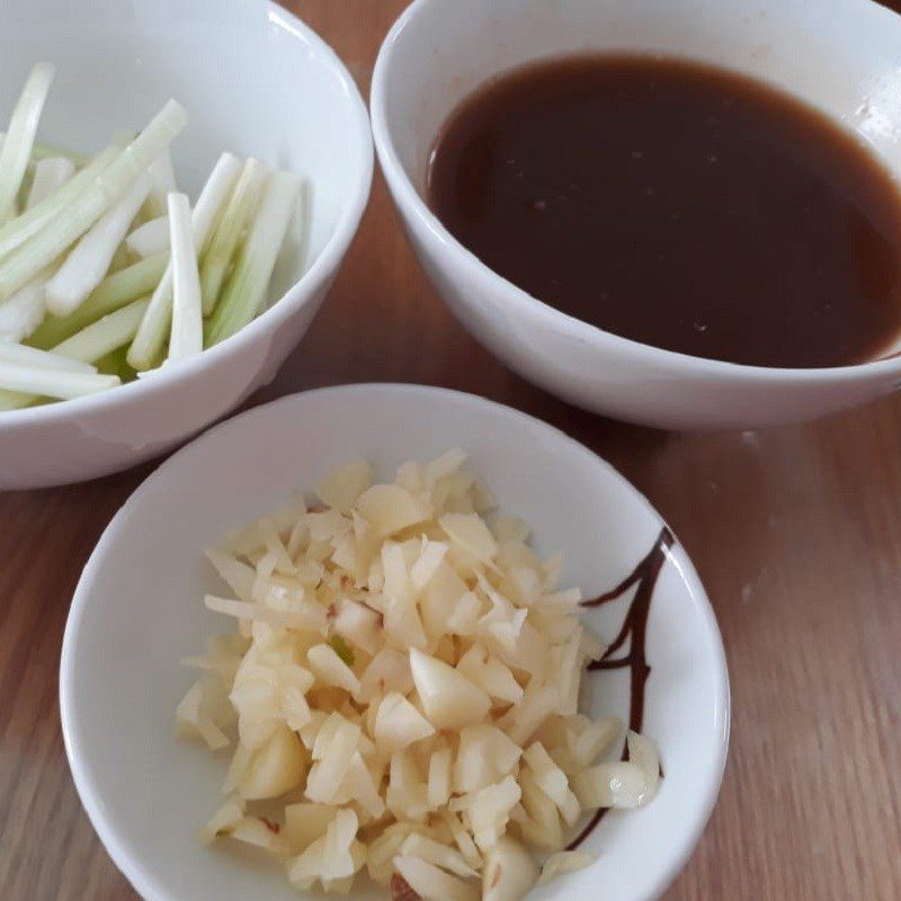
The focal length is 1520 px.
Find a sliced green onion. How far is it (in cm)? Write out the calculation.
Position in the image: (162, 293)
Edges: (135, 367), (232, 155)
Span in the image = √((232 − 135)² + (367 − 155)²) = 233 px
True span ≈ 4.0 cm
Distance from the camera = focal length × true span ÷ span in the image = 1520 × 4.0 ÷ 233 = 26.1 cm
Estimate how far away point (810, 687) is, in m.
0.253
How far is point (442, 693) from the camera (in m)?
0.225
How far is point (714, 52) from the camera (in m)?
0.295
